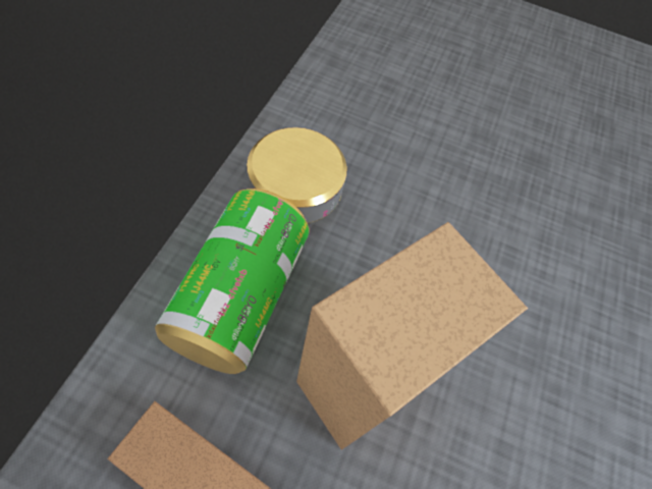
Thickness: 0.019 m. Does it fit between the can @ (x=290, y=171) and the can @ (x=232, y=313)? no
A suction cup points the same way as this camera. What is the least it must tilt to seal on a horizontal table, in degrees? approx. 29°
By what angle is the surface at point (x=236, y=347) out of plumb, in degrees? approx. 38°
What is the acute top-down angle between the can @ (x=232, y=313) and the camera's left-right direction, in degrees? approx. 69°
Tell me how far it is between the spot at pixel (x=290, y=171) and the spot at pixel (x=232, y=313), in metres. approx. 0.143 m
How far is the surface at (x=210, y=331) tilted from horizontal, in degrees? approx. 15°
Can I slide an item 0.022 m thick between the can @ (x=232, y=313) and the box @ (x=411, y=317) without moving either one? yes
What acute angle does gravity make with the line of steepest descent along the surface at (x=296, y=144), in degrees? approx. 90°
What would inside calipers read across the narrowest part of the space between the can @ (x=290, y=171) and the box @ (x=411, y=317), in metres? approx. 0.104 m
